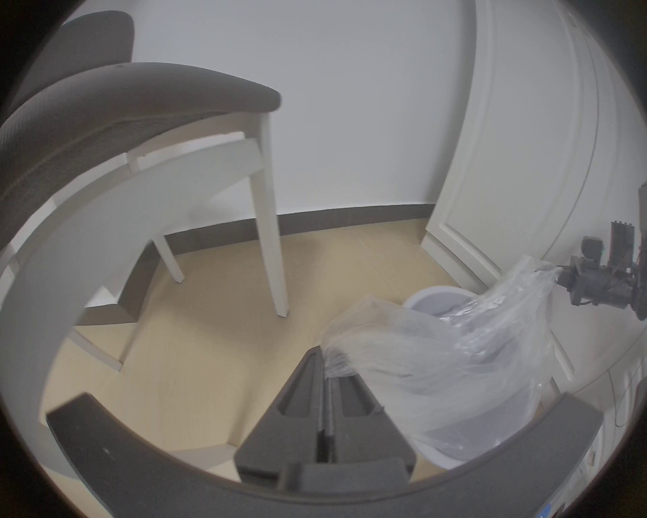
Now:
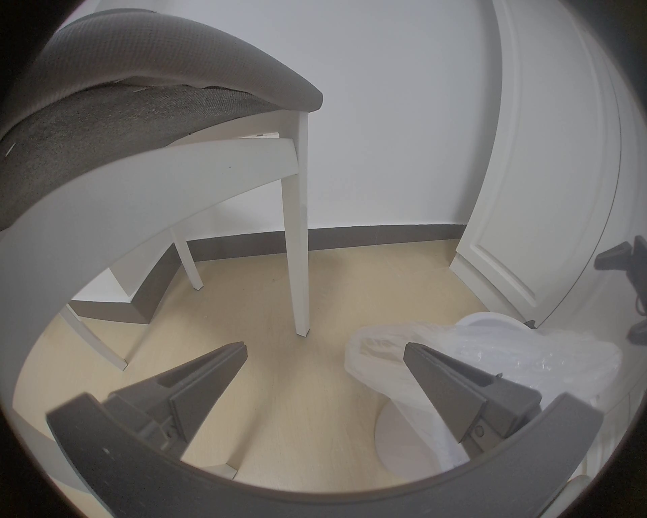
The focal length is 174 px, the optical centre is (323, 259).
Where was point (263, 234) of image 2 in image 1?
[238, 222]
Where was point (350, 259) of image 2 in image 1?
[325, 241]
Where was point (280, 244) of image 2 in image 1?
[253, 231]
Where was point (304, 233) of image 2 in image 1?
[274, 222]
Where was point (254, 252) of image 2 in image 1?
[231, 241]
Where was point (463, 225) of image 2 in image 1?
[433, 204]
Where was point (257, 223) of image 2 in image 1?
[232, 212]
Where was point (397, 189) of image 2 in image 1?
[368, 171]
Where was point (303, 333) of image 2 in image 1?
[283, 314]
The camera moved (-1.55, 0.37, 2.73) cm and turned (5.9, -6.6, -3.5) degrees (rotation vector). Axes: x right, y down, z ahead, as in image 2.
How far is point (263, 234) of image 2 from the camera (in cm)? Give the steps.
Match in image 1: (238, 222)
Lens distortion: small
Without the rotation = (238, 222) rotated by (-5.9, 6.6, 3.5) degrees = (264, 237)
Shift in y = 237 - 234 = 3 px, too small to triangulate
Depth ≈ 59.4 cm
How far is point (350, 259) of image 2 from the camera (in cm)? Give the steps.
Match in image 1: (325, 241)
Lens distortion: small
Without the rotation = (325, 241) rotated by (-5.9, 6.6, 3.5) degrees = (346, 260)
Shift in x = 346 - 350 = -4 px, too small to triangulate
Depth ≈ 64.9 cm
